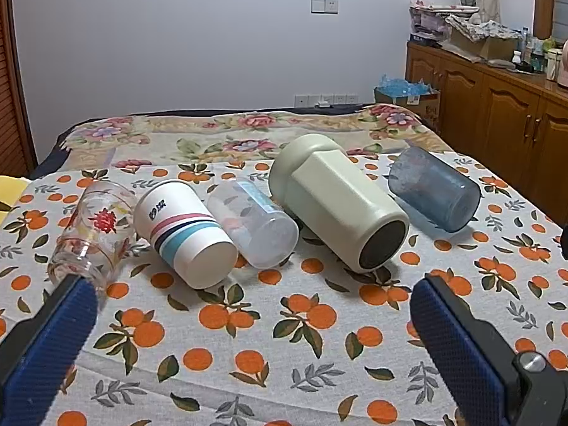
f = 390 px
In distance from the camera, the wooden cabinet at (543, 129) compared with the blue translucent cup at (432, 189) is farther.
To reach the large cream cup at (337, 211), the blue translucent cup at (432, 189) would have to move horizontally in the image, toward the left.
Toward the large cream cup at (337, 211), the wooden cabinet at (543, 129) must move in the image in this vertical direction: down.
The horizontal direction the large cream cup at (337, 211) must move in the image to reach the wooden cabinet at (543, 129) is right.
